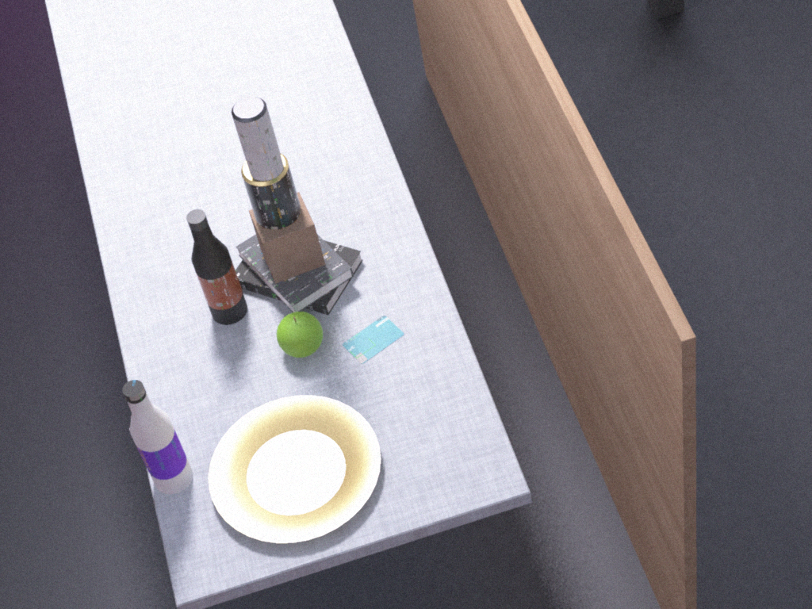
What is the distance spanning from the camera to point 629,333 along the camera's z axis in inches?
98.35

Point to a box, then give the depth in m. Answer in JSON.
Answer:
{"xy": [290, 247], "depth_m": 2.569}

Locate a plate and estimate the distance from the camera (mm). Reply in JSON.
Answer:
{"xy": [294, 469], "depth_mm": 2440}

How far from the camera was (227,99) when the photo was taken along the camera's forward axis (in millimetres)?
2974

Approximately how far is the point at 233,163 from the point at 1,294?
106.4 centimetres

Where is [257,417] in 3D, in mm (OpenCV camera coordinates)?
(-227, 173, 2495)

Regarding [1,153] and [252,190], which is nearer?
[252,190]

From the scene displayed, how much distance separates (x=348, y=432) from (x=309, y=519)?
15.7 centimetres

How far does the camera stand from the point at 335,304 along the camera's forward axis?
2633 mm

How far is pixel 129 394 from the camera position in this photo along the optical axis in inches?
89.82

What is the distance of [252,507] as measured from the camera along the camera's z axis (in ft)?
7.882

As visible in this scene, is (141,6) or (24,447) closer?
(141,6)

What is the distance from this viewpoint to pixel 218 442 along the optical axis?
8.183 feet

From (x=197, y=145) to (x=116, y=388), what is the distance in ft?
2.566

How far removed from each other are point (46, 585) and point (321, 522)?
1.050 m

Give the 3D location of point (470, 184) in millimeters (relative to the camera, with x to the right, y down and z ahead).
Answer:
(147, -274, 3717)

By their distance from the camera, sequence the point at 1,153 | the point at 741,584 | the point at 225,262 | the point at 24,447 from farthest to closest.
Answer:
the point at 1,153
the point at 24,447
the point at 741,584
the point at 225,262

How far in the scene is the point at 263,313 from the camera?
264.3cm

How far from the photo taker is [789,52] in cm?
383.9
